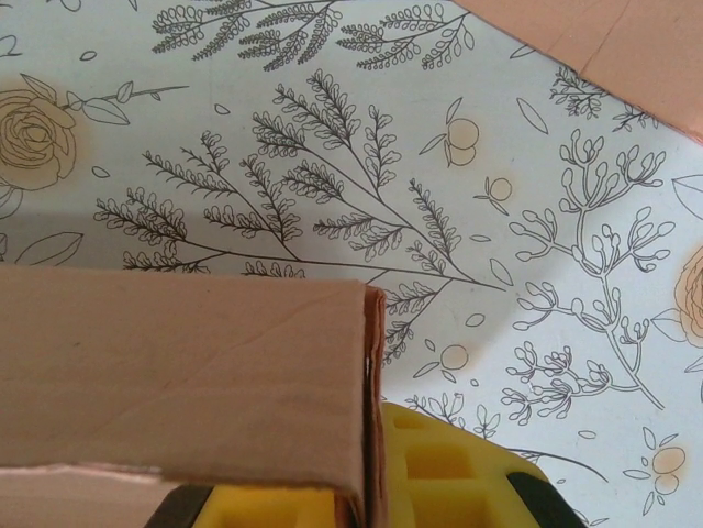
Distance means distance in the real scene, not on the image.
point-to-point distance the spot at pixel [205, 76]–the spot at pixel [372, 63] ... 0.05 m.
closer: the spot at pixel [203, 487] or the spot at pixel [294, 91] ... The spot at pixel [203, 487].
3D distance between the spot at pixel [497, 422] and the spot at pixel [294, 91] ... 0.12 m.
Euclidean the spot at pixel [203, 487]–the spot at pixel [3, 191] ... 0.11 m.
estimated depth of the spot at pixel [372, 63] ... 0.12 m.
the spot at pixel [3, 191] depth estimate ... 0.12 m.
